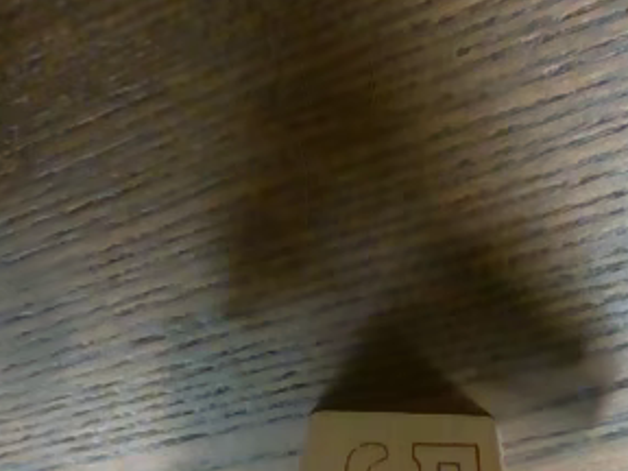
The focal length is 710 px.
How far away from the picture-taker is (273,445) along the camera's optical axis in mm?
118

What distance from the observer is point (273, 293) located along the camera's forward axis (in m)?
0.105

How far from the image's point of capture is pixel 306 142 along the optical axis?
94 millimetres

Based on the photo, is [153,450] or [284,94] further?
[153,450]

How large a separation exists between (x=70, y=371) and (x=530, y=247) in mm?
75

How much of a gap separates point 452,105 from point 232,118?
0.028 metres

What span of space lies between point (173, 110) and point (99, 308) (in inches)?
1.39

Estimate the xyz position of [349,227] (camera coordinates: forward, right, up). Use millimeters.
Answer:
(98, 5, 1)

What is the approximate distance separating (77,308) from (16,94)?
33mm

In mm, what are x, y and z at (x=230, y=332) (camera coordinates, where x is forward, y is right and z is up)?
(109, -13, -15)

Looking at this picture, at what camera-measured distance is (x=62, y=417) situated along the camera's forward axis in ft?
0.398

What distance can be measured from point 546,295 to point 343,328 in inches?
1.19

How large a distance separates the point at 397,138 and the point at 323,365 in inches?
1.50

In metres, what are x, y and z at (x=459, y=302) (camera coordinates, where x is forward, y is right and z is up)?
(0.101, 0.021, -0.010)

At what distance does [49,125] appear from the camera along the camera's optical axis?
0.097 metres

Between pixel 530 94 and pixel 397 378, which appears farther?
pixel 397 378

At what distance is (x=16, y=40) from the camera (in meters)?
0.093

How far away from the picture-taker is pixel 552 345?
0.336ft

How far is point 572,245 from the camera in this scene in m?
0.096

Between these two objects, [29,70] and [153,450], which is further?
[153,450]

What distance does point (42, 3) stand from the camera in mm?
90
